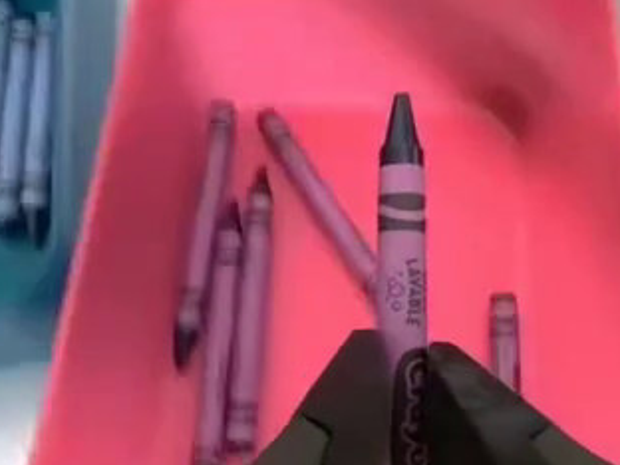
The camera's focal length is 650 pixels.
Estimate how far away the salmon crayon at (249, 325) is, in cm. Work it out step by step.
Real size ≈ 9.4 cm
Endpoints: (239, 454), (263, 167)
Apparent size = √((263 - 239)² + (454 - 167)²) = 288 px
Depth = focal length · real size / apparent size = 650 · 9.4 / 288 = 21.2 cm
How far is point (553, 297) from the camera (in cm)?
18.9
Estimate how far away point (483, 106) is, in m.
0.23
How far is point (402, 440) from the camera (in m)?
0.09
